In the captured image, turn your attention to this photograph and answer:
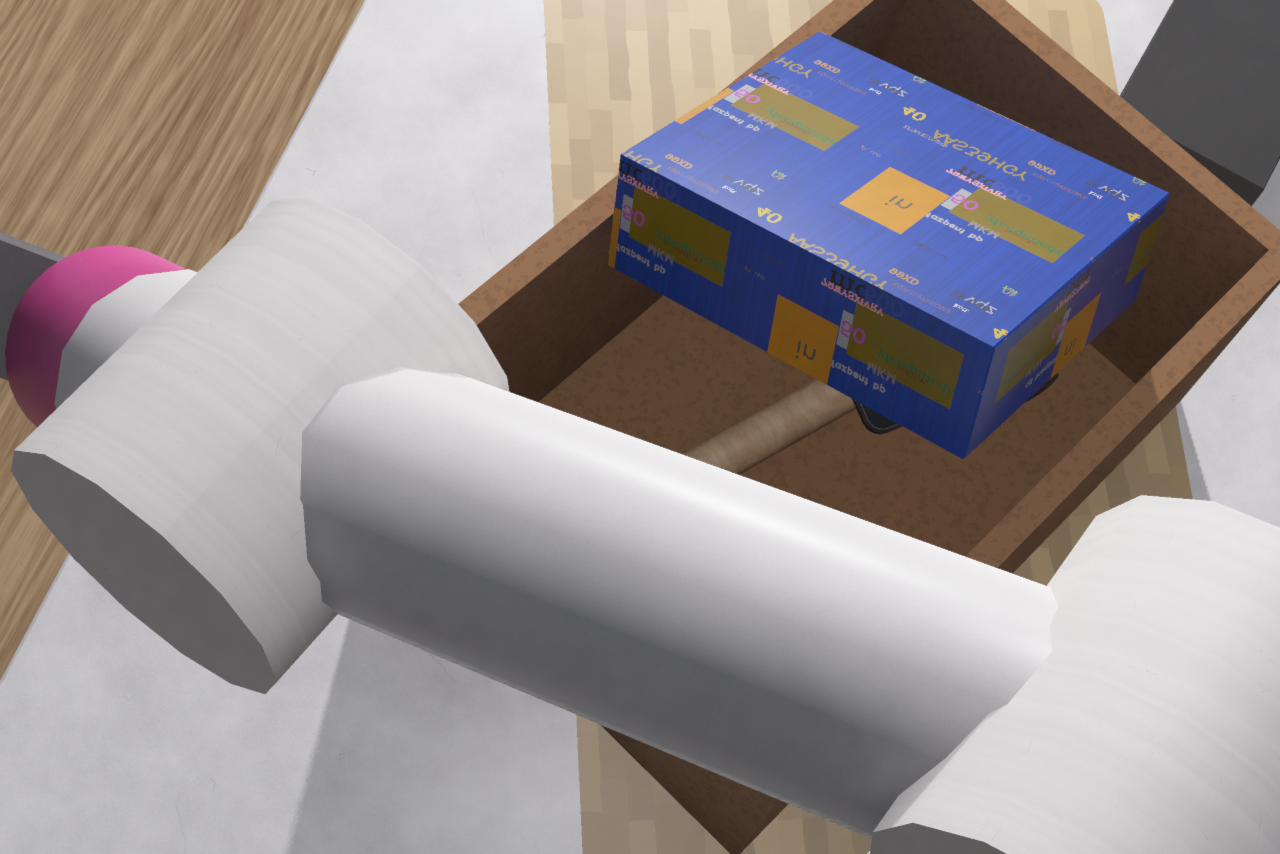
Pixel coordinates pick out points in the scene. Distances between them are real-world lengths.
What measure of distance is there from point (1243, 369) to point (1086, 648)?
79.6 cm

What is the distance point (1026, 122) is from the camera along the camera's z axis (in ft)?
3.637

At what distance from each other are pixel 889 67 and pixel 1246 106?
31.7 centimetres

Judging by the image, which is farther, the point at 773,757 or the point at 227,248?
the point at 227,248

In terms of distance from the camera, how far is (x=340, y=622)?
106.6cm

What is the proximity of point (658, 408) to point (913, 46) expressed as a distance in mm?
242

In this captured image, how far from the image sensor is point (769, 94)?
100.2 centimetres

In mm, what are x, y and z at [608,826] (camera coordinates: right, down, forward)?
(-16, 200, 1039)

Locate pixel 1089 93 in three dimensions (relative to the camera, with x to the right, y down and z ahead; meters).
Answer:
(0.230, -0.170, 1.062)

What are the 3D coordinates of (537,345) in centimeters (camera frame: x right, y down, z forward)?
(-5.2, -4.1, 105.4)

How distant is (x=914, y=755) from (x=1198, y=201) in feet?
2.151

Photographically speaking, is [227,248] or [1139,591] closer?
[1139,591]

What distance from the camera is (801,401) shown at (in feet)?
3.688

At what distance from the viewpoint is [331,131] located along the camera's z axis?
1.190 meters

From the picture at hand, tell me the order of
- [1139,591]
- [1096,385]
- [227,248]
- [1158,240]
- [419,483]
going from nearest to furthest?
1. [1139,591]
2. [419,483]
3. [227,248]
4. [1158,240]
5. [1096,385]

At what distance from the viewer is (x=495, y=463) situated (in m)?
0.509

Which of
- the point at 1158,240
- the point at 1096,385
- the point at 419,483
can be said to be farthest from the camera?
the point at 1096,385

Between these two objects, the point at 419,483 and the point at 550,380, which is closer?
the point at 419,483

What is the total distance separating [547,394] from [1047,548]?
28.6 cm

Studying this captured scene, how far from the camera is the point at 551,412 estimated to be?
53.3 centimetres

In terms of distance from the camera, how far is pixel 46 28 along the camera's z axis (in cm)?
217.6

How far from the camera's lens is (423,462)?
51.3 centimetres

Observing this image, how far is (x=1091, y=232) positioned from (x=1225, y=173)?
32.3 centimetres
